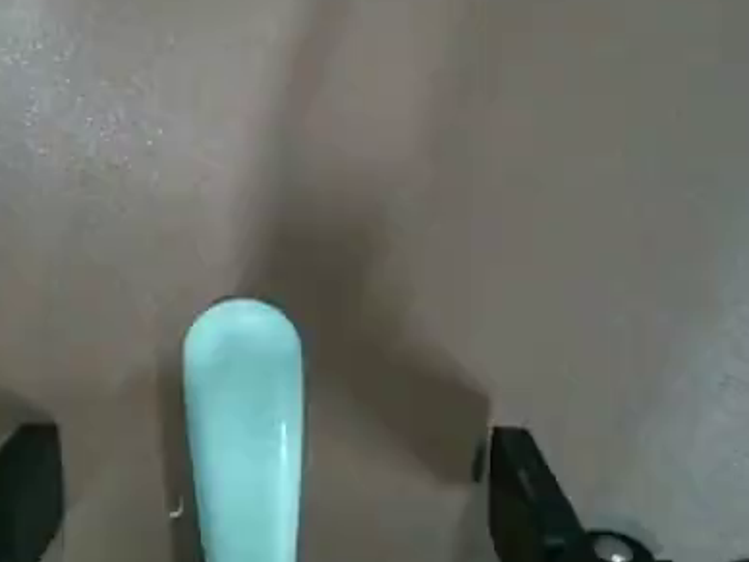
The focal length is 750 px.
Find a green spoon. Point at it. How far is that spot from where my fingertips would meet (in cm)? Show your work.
Where the fingertips would meet: pixel (280, 441), depth ~ 15.6 cm
Green spoon: pixel (248, 468), depth ~ 13.8 cm
Forward = object depth - fingertip depth = 13.8 - 15.6 = -1.8 cm
Right of the fingertips ~ -0.5 cm
Down from the fingertips ~ -0.1 cm
Straight-line distance = sqrt(forward**2 + right**2 + down**2) = sqrt((-1.8)**2 + (-0.5)**2 + (-0.1)**2) = 1.9 cm
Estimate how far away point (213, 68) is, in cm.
12.9
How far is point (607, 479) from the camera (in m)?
0.149
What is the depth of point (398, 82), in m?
0.131
